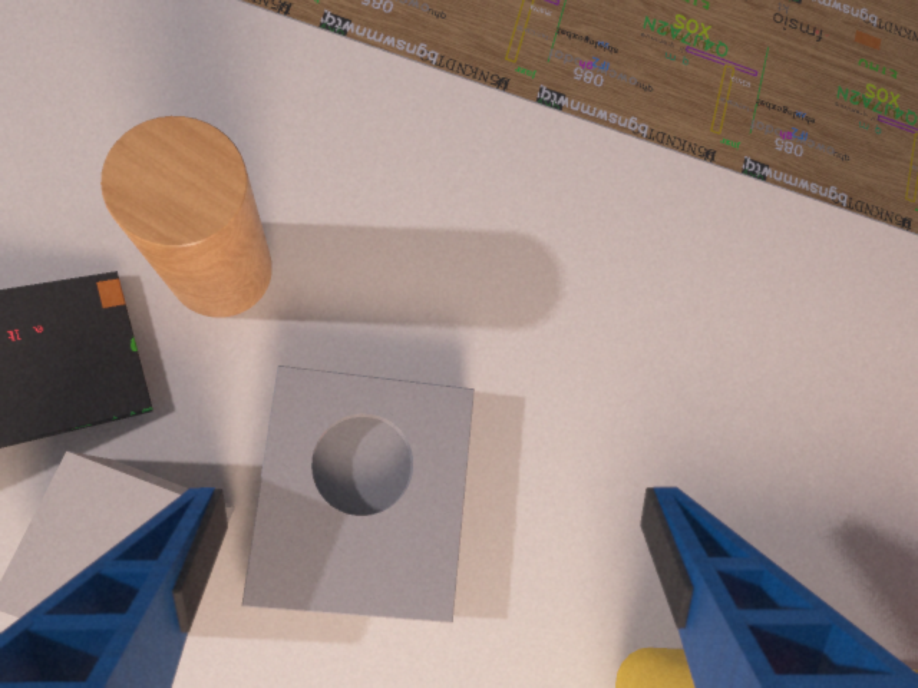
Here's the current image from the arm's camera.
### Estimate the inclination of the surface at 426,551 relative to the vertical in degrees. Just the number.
90

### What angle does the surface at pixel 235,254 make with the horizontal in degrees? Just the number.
90

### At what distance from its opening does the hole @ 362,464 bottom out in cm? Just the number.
1.0

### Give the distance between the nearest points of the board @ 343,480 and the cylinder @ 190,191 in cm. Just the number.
2.6

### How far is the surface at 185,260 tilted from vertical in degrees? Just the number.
0

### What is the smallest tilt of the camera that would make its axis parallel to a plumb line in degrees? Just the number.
15

